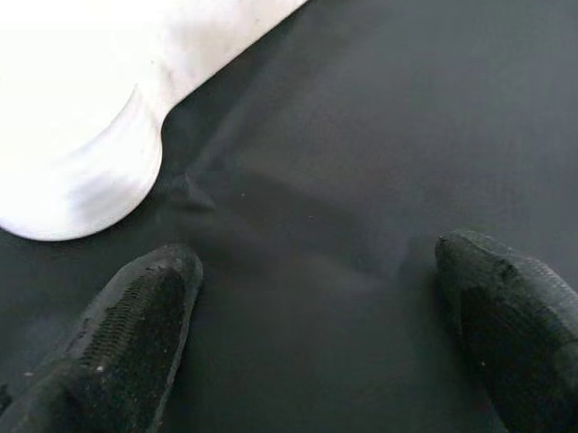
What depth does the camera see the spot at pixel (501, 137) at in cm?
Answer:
13.3 cm
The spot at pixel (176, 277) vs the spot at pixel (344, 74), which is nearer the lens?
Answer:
the spot at pixel (176, 277)
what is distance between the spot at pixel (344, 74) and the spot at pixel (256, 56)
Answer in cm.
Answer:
3.6 cm
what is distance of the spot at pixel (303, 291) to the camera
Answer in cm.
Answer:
10.3 cm
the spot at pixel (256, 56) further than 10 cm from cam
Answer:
yes
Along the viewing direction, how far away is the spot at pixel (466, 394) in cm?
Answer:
9.0 cm
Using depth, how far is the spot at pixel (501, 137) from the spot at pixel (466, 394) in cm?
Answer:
8.9 cm
